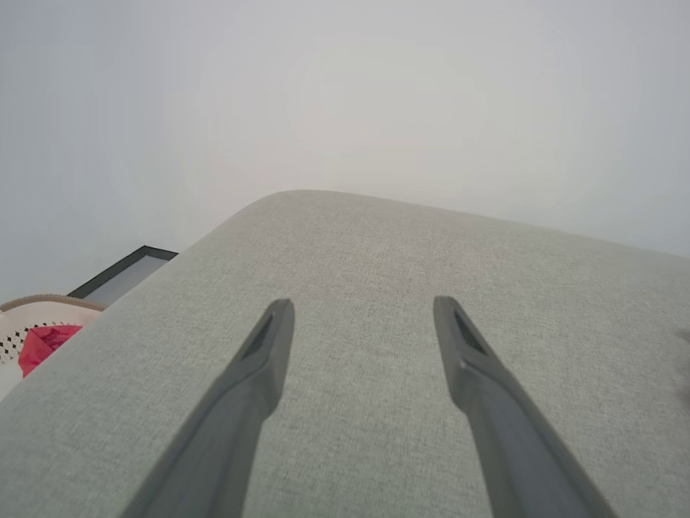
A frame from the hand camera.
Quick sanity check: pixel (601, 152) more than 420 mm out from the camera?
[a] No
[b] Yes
[b] Yes
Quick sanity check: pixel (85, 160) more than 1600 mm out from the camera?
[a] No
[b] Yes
[a] No
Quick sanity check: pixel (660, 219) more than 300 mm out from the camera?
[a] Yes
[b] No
[a] Yes
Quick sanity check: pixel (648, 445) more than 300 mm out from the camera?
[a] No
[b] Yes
[a] No
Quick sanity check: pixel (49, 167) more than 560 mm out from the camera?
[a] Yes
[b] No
[a] Yes
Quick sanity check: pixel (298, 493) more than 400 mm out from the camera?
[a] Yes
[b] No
[b] No
